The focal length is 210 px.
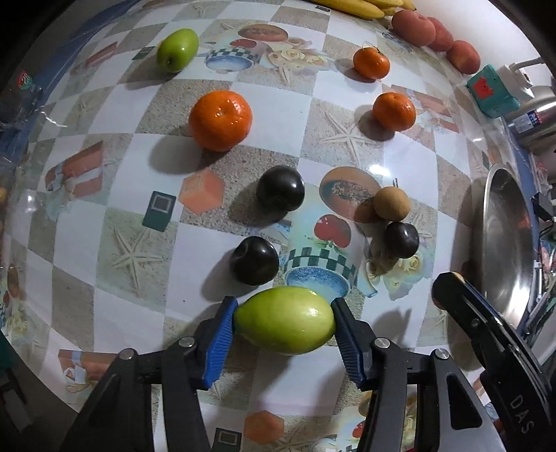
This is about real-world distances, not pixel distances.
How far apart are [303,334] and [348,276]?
0.060 metres

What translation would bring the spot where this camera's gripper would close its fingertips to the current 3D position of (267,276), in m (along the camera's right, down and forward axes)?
(-0.007, -0.018, -0.015)

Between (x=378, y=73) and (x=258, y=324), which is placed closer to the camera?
(x=258, y=324)

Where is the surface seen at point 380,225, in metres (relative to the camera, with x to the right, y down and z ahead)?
(0.073, -0.014, 0.144)

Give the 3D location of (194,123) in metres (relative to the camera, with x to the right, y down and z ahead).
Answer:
(-0.050, -0.070, 0.102)

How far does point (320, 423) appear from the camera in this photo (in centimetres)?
12.5

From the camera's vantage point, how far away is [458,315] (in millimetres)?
81

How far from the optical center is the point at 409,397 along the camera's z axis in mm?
136

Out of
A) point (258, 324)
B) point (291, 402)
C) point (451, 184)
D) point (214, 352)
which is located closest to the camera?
point (214, 352)

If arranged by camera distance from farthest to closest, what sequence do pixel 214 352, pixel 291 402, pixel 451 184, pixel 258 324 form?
pixel 451 184, pixel 291 402, pixel 258 324, pixel 214 352

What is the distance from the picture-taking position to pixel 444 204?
0.156 m

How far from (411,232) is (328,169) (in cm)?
7.4

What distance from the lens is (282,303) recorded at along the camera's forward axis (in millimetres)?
100

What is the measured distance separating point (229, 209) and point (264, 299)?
6.1 centimetres

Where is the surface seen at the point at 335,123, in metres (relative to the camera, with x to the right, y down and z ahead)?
(0.042, -0.095, 0.144)

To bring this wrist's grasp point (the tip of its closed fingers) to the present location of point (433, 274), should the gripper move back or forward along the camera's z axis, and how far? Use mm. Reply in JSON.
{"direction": "forward", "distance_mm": 20}

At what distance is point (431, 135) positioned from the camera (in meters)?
0.158

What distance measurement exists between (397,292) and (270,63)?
22.2 centimetres

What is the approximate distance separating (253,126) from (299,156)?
4.0cm

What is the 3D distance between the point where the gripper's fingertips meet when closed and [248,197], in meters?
0.068

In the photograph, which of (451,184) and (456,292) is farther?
(451,184)

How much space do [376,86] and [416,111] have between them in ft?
0.166

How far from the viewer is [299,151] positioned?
139 millimetres

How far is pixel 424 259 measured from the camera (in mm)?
149

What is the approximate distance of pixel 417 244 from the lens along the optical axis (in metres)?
0.129

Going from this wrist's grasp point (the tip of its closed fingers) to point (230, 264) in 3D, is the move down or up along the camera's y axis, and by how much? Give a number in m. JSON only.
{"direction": "up", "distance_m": 0.024}
